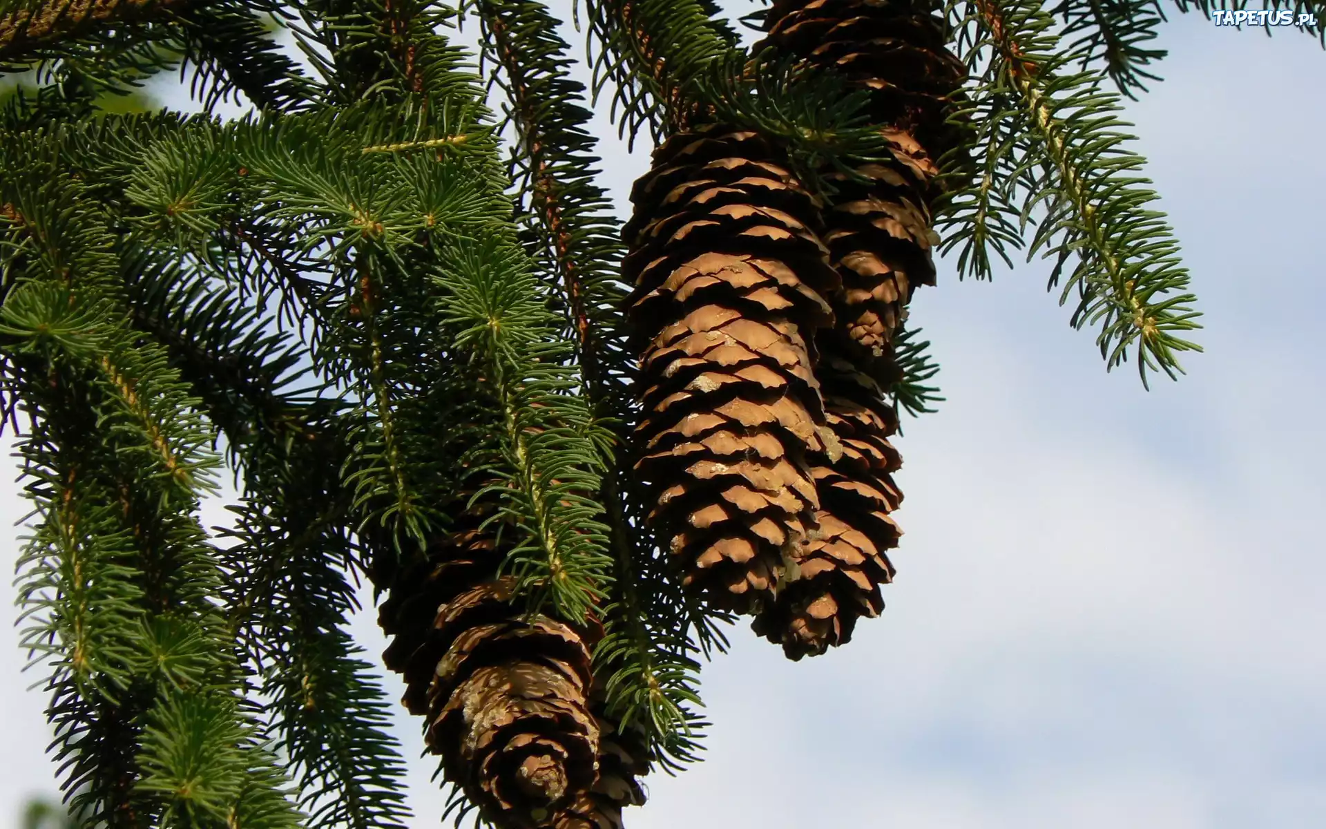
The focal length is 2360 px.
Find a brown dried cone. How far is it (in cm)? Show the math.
Location: (727, 357)
Opposite edges: (719, 126), (739, 612)
Size in pixels = sqrt((739 - 719)^2 + (612 - 126)^2) = 486 px
Real size ≈ 12.0 cm
Distance from the camera = focal length * real size / size in pixels = 2360 * 12.0 / 486 = 58.3 cm
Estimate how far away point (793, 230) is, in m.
0.592
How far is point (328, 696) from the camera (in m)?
0.585
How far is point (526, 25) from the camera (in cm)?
62.5
